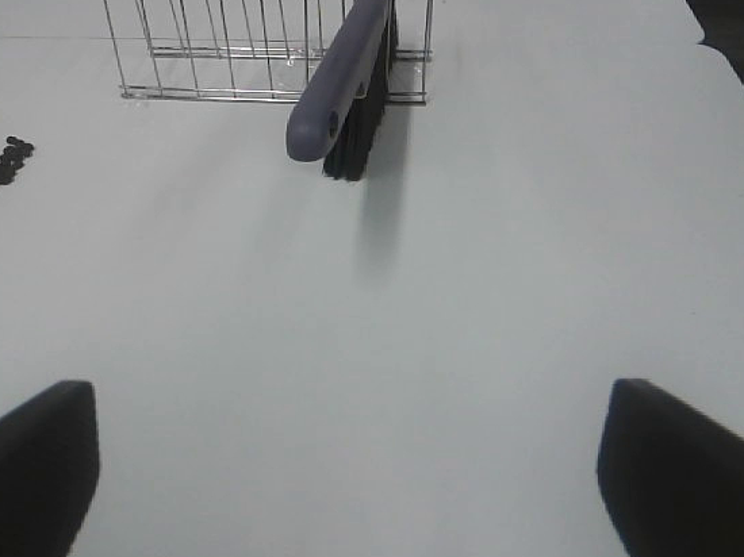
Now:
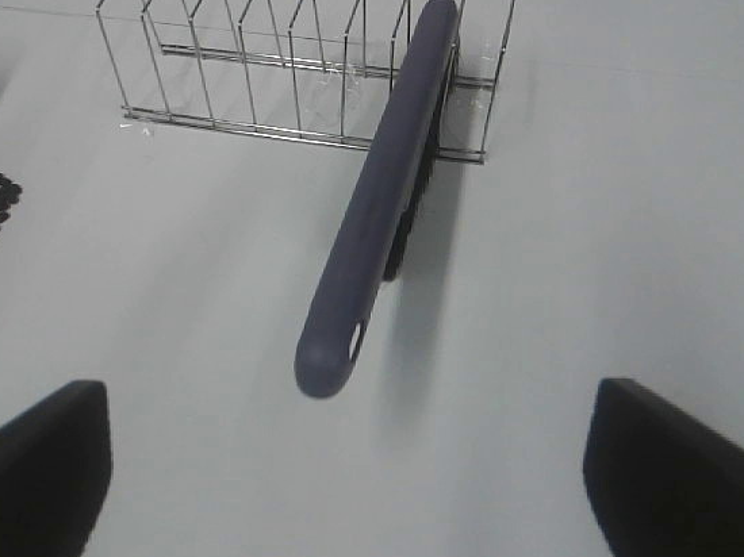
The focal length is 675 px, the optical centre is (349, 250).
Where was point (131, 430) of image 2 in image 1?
[144, 291]
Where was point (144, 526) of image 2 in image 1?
[160, 351]
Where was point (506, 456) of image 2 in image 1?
[471, 277]
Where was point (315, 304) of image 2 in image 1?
[298, 106]
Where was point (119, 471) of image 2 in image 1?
[135, 318]
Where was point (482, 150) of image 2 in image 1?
[423, 91]
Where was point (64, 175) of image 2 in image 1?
[70, 135]
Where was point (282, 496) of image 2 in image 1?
[281, 321]
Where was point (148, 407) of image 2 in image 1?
[157, 275]
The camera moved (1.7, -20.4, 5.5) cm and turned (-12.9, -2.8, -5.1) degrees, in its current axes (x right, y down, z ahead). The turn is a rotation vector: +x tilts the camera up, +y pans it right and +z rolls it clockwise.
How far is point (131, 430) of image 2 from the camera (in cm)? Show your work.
Same point in image 1: (144, 291)
Lens distortion: small
With the camera's turn undone = (144, 291) rotated by (12.9, 2.8, 5.1) degrees = (181, 122)
Shift in y = 122 - 430 = -308 px
Pixels from centre = 122 - 250 = -128 px
Depth = (focal length · move down - pixels from centre · move ahead) / shift = (675 · (-20.4) - (-128) · 5.5) / (-308) = (-13770 - (-704)) / (-308) = -13066 / (-308) = 42.4 cm
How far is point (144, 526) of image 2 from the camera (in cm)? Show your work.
Same point in image 1: (160, 351)
Lens distortion: small
With the camera's turn undone = (160, 351) rotated by (12.9, 2.8, 5.1) degrees = (195, 183)
Shift in y = 183 - 526 = -343 px
Pixels from centre = 183 - 250 = -67 px
Depth = (focal length · move down - pixels from centre · move ahead) / shift = (675 · (-20.4) - (-67) · 5.5) / (-343) = (-13770 - (-368.5)) / (-343) = -13401.5 / (-343) = 39.1 cm
